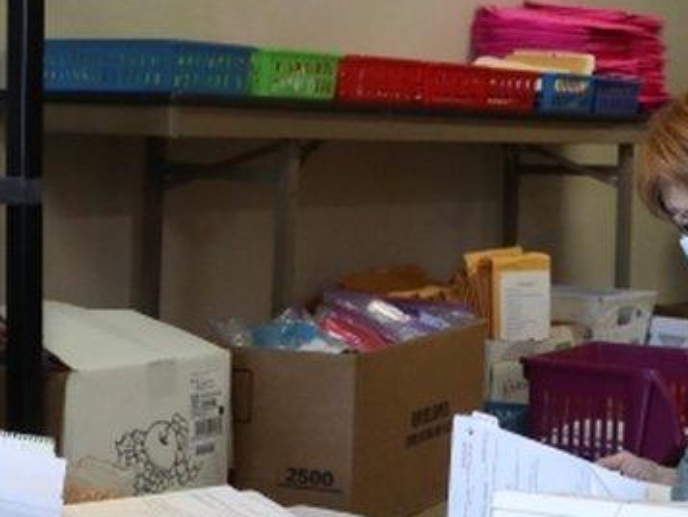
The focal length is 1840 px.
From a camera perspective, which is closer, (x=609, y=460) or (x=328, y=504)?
(x=609, y=460)

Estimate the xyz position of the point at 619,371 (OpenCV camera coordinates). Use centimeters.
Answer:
(56, 23, 382)

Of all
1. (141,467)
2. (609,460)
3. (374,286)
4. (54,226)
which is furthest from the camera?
(374,286)

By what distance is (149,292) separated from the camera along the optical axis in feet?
13.7

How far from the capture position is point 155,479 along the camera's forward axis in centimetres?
334

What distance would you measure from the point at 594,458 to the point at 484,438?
3.53ft

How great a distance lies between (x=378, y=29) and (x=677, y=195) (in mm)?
2549

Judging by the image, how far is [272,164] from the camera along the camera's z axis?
4.26 meters

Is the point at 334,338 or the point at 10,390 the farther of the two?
the point at 334,338

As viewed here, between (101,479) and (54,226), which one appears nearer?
(101,479)

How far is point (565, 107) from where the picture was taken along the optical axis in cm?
500

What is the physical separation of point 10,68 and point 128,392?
654mm

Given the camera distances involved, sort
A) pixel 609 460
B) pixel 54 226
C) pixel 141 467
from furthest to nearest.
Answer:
pixel 54 226, pixel 141 467, pixel 609 460

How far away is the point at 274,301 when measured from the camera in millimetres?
4065

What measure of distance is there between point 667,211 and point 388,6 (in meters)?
2.57

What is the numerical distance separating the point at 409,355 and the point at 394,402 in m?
0.11

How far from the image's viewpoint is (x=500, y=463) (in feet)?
9.30

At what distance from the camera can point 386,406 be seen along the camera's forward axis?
367 cm

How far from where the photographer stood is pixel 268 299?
4615 millimetres

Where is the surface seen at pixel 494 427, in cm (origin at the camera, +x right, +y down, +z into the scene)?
(23, 26, 285)

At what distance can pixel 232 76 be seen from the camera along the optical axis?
3.72 m

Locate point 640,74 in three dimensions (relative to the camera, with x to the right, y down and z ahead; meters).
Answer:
(0.87, -0.54, 5.56)

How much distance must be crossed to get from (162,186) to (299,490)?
0.91 m
